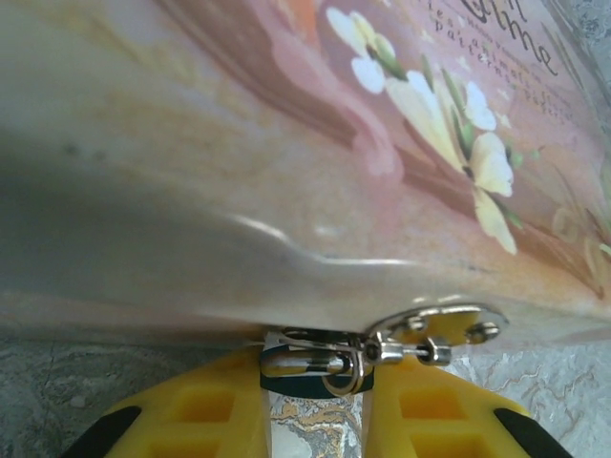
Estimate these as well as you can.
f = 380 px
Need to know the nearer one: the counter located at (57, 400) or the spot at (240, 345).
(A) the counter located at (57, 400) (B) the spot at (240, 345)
(A)
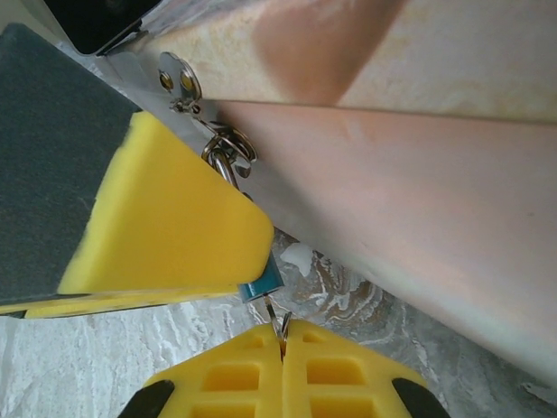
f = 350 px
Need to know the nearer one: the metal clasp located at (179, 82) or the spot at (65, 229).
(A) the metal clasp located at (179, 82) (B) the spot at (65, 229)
(B)
